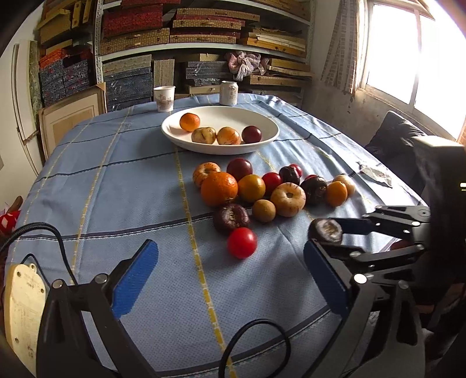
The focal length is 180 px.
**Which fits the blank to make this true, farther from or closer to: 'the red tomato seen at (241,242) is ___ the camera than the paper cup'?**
closer to

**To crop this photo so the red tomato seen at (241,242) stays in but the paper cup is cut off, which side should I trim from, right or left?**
left

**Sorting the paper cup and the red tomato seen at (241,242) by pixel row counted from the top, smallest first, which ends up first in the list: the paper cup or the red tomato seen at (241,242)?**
the paper cup

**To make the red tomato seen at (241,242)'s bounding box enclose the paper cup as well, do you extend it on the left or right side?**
left

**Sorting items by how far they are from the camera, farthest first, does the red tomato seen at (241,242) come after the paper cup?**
yes

